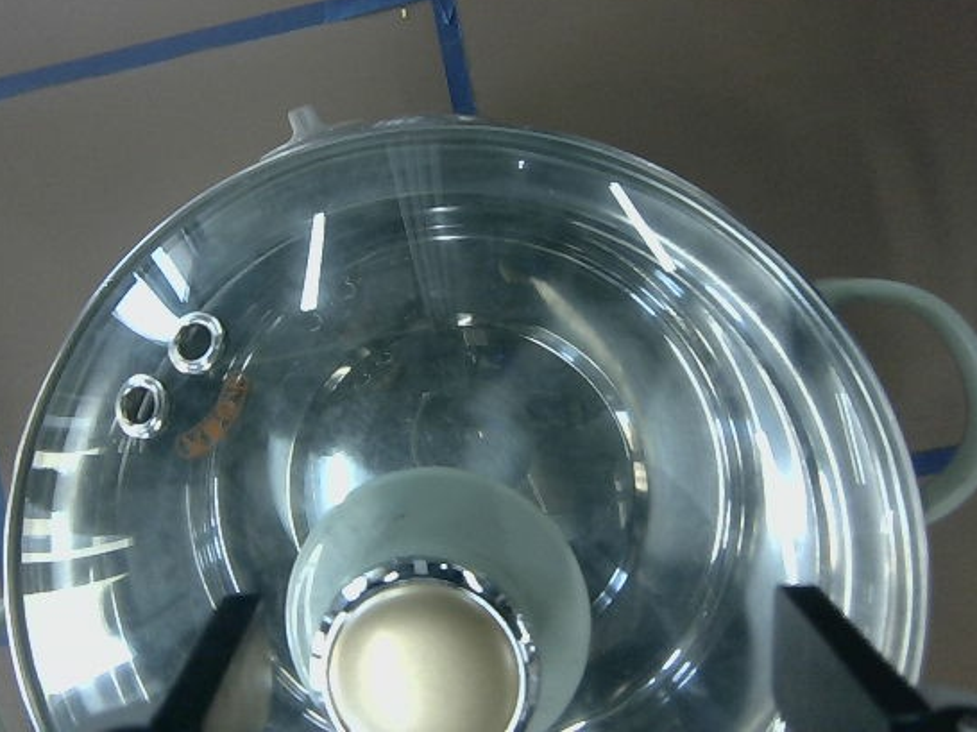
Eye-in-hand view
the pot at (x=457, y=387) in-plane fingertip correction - Left: 0.011m, up: 0.015m
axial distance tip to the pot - 0.140m
